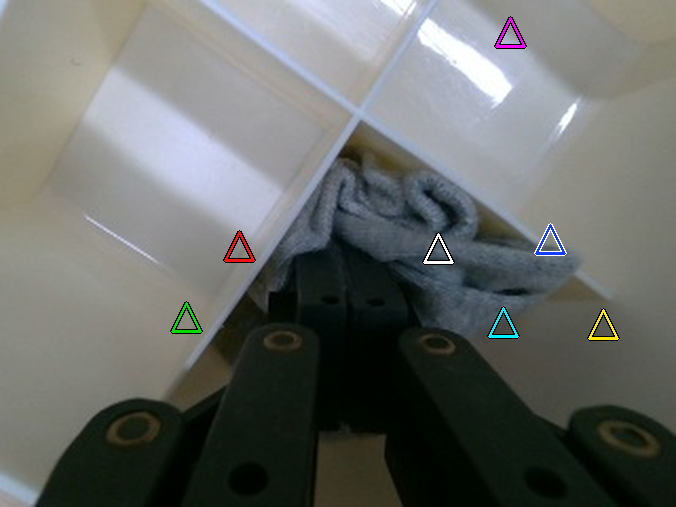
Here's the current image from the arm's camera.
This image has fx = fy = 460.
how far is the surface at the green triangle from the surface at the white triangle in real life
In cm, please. 7.0cm
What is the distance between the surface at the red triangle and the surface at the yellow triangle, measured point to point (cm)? 8.6cm
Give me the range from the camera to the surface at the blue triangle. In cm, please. 11.5cm
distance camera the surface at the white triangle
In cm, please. 8.8cm
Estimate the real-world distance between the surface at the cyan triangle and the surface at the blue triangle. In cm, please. 3.3cm
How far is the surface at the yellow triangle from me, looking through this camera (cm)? 8.8cm
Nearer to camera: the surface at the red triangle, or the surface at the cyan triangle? the surface at the cyan triangle
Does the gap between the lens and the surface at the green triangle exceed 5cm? yep
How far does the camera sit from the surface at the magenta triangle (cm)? 12.2cm
